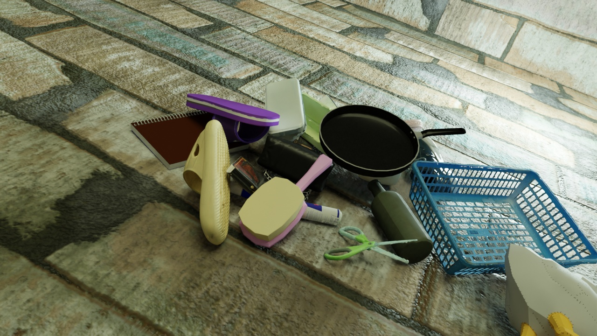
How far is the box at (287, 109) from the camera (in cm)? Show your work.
Edge pixels: (283, 79), (291, 141)
True span across the line of sight ~ 15.2 cm
Span in the image = sqrt((291 - 283)**2 + (141 - 79)**2) = 63 px
Focal length ~ 430 px
Depth = focal length * true span / span in the image = 430 * 15.2 / 63 = 103.7 cm
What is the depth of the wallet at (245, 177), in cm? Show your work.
Edge pixels: (233, 162), (258, 187)
True span across the line of sight ~ 7.0 cm
Span in the image = sqrt((258 - 233)**2 + (187 - 162)**2) = 35 px
Depth = focal length * true span / span in the image = 430 * 7.0 / 35 = 86.0 cm
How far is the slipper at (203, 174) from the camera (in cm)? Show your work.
Edge pixels: (213, 119), (212, 243)
True span across the line of sight ~ 22.6 cm
Span in the image = sqrt((213 - 212)**2 + (243 - 119)**2) = 124 px
Depth = focal length * true span / span in the image = 430 * 22.6 / 124 = 78.4 cm
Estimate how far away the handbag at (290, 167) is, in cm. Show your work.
Edge pixels: (263, 147), (326, 179)
True span across the line of sight ~ 15.4 cm
Span in the image = sqrt((326 - 263)**2 + (179 - 147)**2) = 71 px
Depth = focal length * true span / span in the image = 430 * 15.4 / 71 = 93.3 cm
